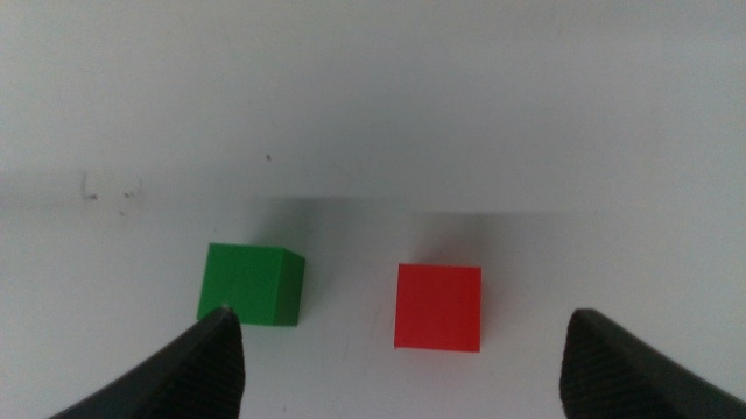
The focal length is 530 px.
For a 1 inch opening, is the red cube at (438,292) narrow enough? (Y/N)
N
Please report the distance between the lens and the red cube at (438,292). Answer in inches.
about 11.7 inches
